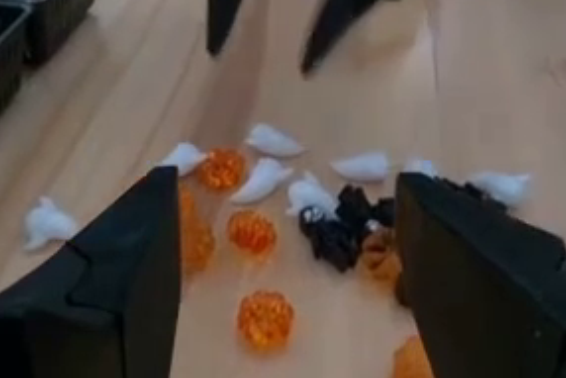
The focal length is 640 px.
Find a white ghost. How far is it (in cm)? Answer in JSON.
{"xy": [268, 175], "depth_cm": 32.0}
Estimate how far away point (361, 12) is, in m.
0.333
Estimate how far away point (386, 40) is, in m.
0.445
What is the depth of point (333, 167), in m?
0.335
